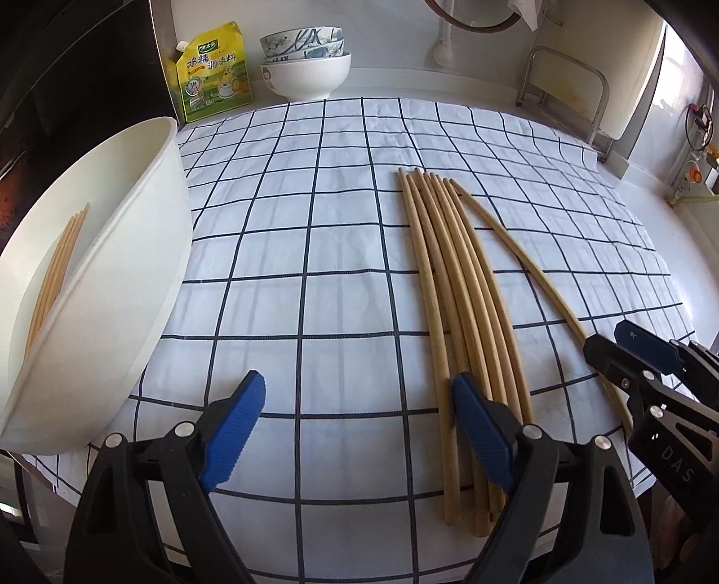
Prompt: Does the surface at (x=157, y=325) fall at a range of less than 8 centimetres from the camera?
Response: no

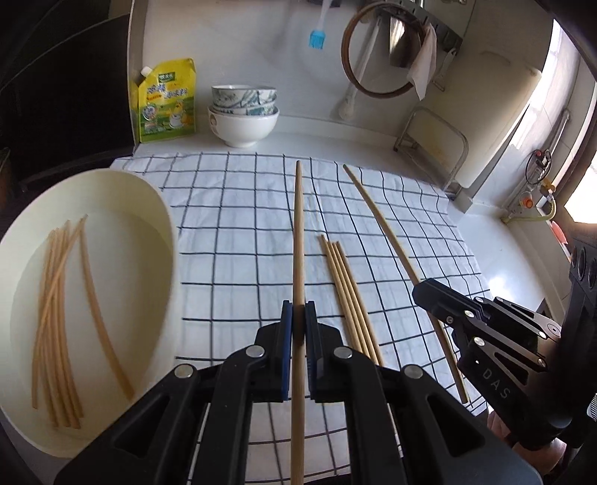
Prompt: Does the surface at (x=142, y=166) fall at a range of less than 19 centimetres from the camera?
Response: no

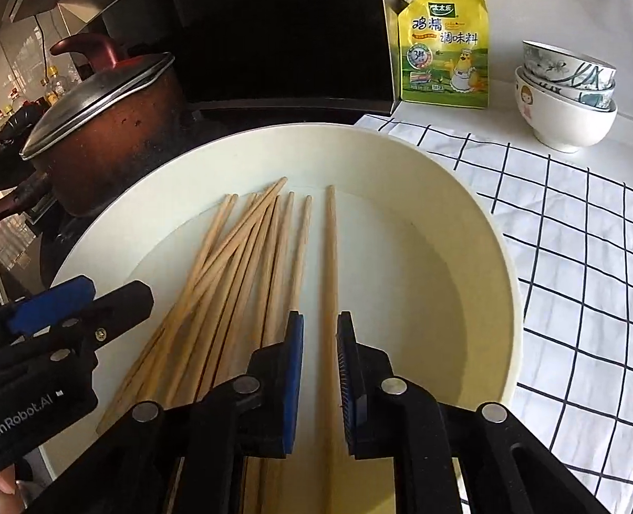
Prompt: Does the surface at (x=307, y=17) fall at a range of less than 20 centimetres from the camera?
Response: no

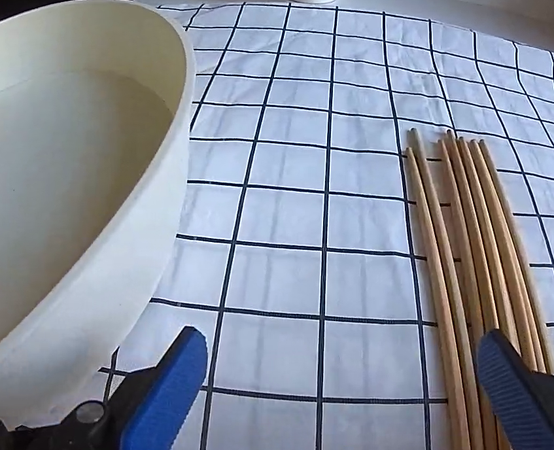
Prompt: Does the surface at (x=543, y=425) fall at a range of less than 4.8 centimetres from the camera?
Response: no

